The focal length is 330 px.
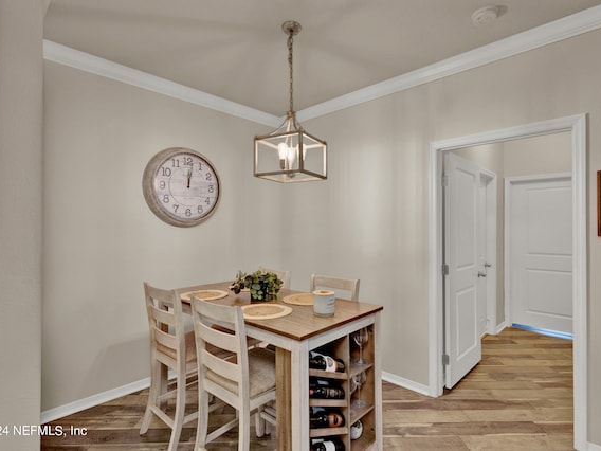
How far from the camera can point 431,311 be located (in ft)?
8.56

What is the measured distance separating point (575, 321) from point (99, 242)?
10.8 ft

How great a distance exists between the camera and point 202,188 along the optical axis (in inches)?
123

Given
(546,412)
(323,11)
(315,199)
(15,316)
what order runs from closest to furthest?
(15,316)
(323,11)
(546,412)
(315,199)

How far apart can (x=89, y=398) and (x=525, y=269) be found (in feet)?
16.0

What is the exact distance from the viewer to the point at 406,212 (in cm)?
277

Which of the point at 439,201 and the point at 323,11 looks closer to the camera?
the point at 323,11

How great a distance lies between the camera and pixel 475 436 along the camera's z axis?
2.08 meters

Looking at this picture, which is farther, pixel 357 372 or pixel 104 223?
pixel 104 223

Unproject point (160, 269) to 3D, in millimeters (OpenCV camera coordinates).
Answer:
(-1208, 378, 2865)

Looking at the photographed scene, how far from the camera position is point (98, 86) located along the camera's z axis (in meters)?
2.53

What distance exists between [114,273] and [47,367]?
0.73m

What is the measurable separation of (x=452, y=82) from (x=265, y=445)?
2.87 meters

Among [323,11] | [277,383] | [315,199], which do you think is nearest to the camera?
[277,383]

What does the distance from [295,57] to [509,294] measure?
404 centimetres

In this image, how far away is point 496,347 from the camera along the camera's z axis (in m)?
3.58

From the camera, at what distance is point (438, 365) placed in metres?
2.58

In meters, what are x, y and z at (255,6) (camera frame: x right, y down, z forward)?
(-0.26, -1.27, 1.91)

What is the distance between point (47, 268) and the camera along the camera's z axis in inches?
90.7

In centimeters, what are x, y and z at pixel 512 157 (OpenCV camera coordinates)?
(276, -89, 420)

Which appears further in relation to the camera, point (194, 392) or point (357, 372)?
point (194, 392)

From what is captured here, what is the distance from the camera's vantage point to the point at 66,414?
2360 millimetres

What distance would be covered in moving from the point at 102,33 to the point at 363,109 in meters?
2.10
